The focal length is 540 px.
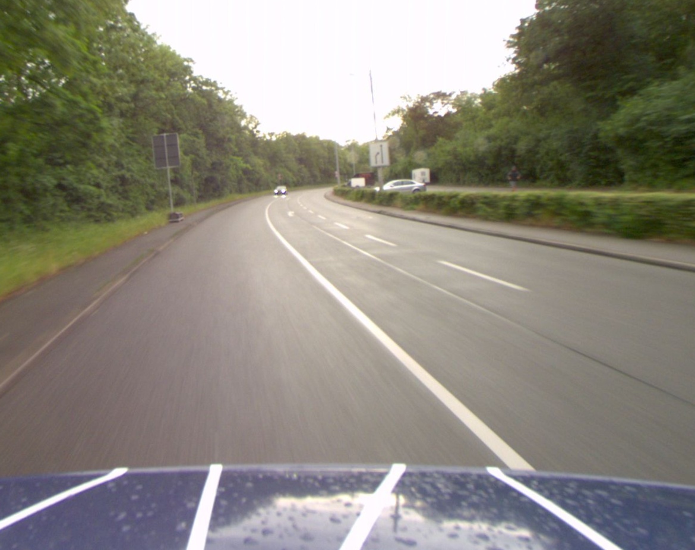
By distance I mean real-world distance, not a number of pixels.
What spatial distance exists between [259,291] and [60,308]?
3133mm

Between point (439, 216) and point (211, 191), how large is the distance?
35.0 m

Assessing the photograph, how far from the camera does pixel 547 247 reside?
13.9 meters

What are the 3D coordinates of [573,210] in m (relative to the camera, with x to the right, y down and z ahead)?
(5.36, -1.74, 15.28)

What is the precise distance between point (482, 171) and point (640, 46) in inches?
1296

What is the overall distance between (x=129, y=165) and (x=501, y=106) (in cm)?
5391

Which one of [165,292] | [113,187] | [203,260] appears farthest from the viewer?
[113,187]

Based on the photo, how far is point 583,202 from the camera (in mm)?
15115

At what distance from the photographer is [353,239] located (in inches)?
655

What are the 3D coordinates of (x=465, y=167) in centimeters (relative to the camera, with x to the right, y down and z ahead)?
(1395, -1394, 7347)

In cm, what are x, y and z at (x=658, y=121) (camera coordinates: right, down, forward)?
(1479, -792, 3063)

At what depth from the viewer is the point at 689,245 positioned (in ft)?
40.9

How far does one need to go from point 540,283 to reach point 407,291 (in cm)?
232

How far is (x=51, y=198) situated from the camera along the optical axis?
56.4ft

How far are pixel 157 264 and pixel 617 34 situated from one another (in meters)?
36.9

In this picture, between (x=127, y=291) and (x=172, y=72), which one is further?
(x=172, y=72)

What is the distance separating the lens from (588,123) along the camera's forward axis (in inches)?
1807

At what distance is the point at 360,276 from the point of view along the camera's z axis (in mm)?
10219

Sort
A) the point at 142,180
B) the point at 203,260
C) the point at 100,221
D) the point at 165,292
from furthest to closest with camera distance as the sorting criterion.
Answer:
the point at 142,180, the point at 100,221, the point at 203,260, the point at 165,292

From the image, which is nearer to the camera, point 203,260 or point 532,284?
point 532,284

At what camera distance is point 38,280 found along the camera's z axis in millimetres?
8340

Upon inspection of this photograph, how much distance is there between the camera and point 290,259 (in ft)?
40.6

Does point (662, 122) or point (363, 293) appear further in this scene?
point (662, 122)
